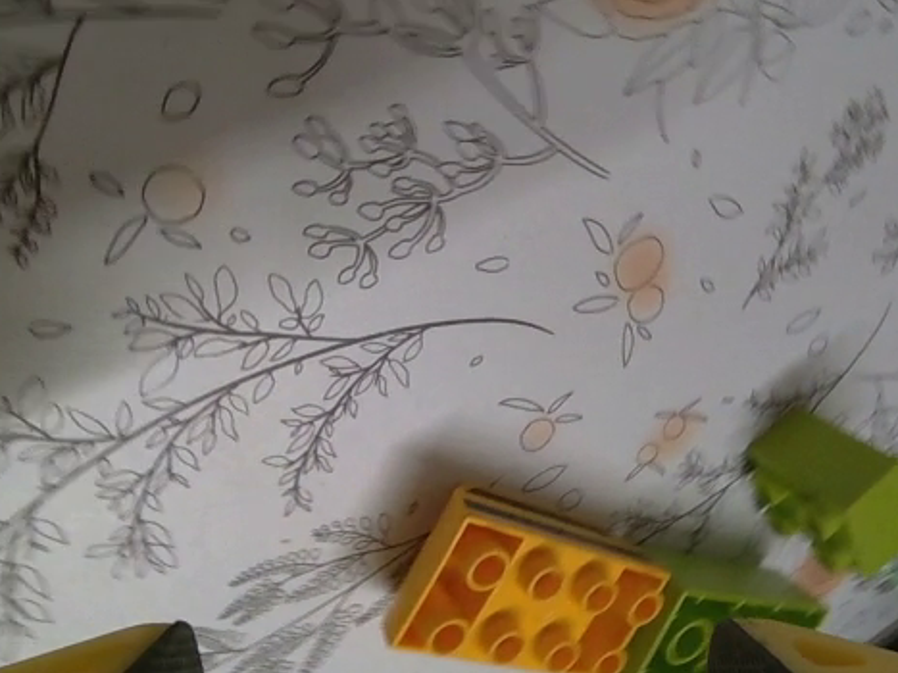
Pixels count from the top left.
In image pixels, stepping by dx = x of the green brick at x=691, y=620 minus x of the orange brick at x=535, y=597 moves you which way, right or left?
A: left
B: right
Answer: B
On a slide of this picture viewed from its printed side, which way from the orange brick at x=535, y=597 is the green brick at x=691, y=620, left or right?
A: right
B: left
Answer: A
